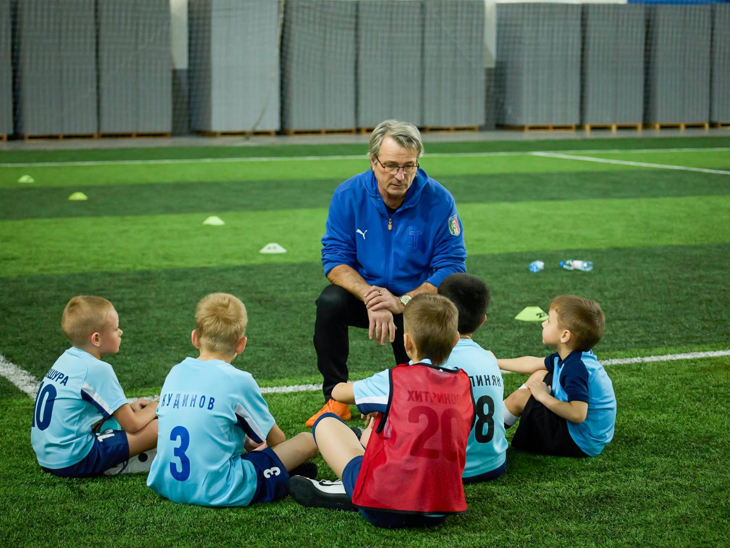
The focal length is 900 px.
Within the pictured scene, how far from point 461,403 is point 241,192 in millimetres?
10819

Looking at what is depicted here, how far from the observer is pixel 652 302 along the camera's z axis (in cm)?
683

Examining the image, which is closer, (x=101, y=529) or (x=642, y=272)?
(x=101, y=529)

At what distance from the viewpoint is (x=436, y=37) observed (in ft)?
79.9

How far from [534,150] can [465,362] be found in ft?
57.9

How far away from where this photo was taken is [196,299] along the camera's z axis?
7.07 m

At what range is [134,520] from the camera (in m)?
3.34

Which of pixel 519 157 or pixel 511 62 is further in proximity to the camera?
pixel 511 62

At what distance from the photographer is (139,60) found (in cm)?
2222

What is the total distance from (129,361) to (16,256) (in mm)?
3834

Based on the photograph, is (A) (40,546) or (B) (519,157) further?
(B) (519,157)

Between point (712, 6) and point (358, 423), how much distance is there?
24487 millimetres

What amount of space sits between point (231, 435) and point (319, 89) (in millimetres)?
21320

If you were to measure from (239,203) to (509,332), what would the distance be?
7.02 m

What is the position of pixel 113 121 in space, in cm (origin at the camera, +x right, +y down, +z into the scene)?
(-633, -384, 2258)

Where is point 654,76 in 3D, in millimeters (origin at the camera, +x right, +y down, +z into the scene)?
(8297, -5634, 25610)

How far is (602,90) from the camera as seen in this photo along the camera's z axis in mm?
25494

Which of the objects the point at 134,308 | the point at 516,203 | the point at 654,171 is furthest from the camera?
the point at 654,171

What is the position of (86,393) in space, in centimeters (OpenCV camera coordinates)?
(-110, 47, 355)

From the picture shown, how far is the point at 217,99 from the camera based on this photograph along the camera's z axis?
23.1 metres

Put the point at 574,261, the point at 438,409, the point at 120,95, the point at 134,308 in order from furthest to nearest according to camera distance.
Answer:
the point at 120,95
the point at 574,261
the point at 134,308
the point at 438,409

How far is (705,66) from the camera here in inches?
1016

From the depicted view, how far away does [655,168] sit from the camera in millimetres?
16408
